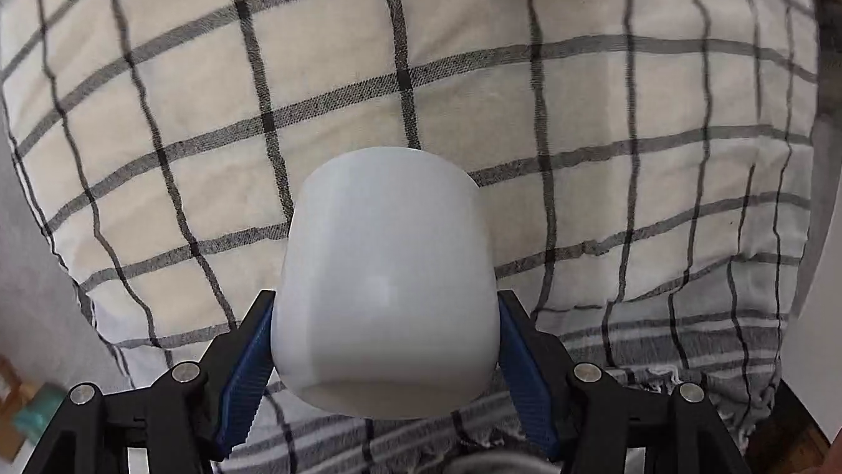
If the gripper fingers can only open to 10 cm, is the white cup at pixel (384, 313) too wide to fit between them?
A: Yes
B: No
B

What is the depth of the white cup relative to the checked cloth at pixel (616, 74), as seen from the camera: closer or farther?
A: farther
B: closer
B

With the checked cloth at pixel (616, 74) as the fixed target, is the white cup moved down or up in the image?
A: up
B: down
A

Which horizontal direction does the checked cloth at pixel (616, 74) take toward the white cup in this image, right or left?
A: left
B: right
A

